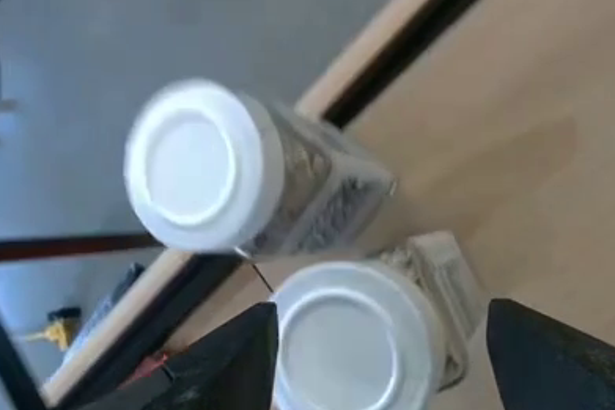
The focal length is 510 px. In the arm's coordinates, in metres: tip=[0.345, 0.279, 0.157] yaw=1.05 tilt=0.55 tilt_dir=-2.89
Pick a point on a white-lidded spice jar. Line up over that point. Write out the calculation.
White-lidded spice jar: at (381, 316)
Where the gripper would land: (378, 324)
Offset right in the image ~ 0.000 m
Offset up in the image ~ 0.001 m
Image right, in the arm's axes = (cos(yaw), sin(yaw)) = (cos(1.05), sin(1.05)) = (0.498, 0.867)
Image up, in the arm's axes = (-sin(yaw), cos(yaw)) = (-0.867, 0.498)
Move = offset right * image right + offset up * image up = 0.000 * (0.498, 0.867) + 0.001 * (-0.867, 0.498) = (-0.001, 0.000) m
Target = tip + move = (0.345, 0.279) + (-0.001, 0.000) = (0.344, 0.279) m
Distance to move = sqrt((-0.001)**2 + 0.000**2) = 0.001 m
Lined up to begin with (within 0.02 m)? 0.001 < 0.02, so yes
